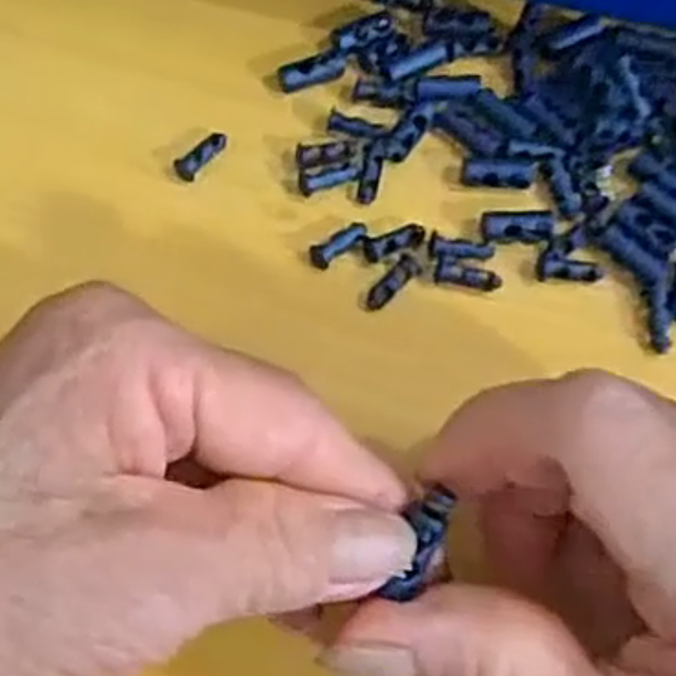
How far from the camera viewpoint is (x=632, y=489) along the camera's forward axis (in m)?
0.194

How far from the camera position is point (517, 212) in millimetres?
299

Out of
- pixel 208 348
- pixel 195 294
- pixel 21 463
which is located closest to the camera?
pixel 21 463

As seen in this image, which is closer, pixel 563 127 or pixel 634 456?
pixel 634 456

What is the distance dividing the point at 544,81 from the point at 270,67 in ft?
0.251

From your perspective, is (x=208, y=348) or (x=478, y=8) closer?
(x=208, y=348)

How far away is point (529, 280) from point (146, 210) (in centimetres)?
10.3

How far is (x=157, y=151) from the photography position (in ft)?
0.978

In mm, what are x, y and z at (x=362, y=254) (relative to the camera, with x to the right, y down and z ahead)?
(6, -23, 294)

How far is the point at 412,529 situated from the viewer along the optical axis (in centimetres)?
21.8

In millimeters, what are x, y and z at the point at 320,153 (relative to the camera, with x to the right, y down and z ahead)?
(-5, -51, 300)

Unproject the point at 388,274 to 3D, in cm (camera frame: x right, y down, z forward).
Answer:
(1.3, -1.7, 29.1)

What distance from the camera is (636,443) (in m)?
0.194

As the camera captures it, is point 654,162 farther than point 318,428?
Yes

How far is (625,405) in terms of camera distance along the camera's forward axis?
19.6cm

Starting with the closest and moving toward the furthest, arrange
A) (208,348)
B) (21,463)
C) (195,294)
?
(21,463) → (208,348) → (195,294)

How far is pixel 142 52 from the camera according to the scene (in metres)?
0.309

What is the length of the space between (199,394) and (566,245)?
5.22 inches

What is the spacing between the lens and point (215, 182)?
0.978 ft

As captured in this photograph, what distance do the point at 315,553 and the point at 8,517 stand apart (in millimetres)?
58

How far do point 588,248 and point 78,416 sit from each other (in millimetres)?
159

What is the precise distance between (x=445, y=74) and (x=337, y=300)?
0.075 metres

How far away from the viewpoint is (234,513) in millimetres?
201
